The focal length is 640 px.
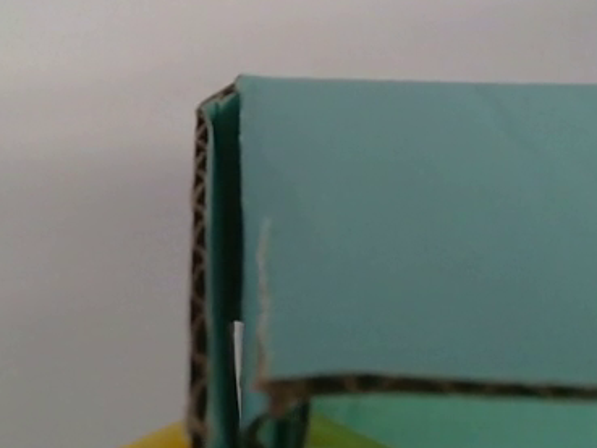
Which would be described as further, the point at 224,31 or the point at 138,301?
the point at 224,31

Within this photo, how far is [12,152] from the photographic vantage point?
0.755ft

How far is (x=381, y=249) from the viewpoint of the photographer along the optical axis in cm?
8.2

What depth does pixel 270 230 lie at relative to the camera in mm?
81

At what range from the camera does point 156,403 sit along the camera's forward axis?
0.646 feet

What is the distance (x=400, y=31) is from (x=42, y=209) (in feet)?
0.766

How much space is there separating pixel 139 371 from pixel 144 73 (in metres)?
0.140

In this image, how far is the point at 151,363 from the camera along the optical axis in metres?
0.203

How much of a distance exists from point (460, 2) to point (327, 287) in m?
0.377

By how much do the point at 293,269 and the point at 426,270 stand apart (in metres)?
0.017

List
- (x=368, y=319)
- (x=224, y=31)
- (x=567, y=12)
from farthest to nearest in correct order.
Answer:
(x=567, y=12)
(x=224, y=31)
(x=368, y=319)

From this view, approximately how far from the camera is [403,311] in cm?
7.6

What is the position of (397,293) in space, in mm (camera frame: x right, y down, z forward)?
(12, 8, 77)

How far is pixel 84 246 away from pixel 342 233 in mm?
159

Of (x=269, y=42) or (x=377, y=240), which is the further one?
(x=269, y=42)

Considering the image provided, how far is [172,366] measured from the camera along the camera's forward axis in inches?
8.09

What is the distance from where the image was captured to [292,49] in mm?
325

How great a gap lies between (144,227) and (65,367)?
61mm

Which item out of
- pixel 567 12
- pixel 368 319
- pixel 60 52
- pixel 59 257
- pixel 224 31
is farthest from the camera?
pixel 567 12

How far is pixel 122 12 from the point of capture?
298mm

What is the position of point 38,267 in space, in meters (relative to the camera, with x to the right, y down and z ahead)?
(-0.089, 0.015, 0.208)

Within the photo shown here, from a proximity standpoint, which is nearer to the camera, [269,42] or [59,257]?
[59,257]

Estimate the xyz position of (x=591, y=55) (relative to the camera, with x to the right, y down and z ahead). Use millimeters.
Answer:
(186, -108, 424)
